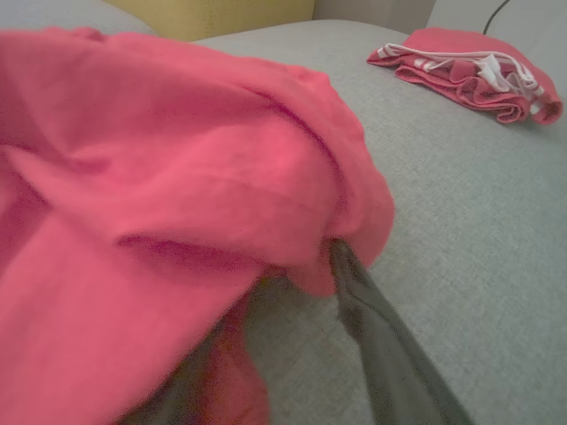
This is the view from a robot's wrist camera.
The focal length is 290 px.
Question: Find the distance between the spot at pixel 163,27 and the camera.
Answer: 53.7 cm

Question: Can you tell how far the spot at pixel 548,107 is from the camera?
Answer: 25.5 cm

Question: How far is the spot at pixel 393,290 from me, looking through this camera?
Answer: 13.4 cm

Question: How far off is the spot at pixel 313,26 from whoever took this picture?
Answer: 44.2 cm

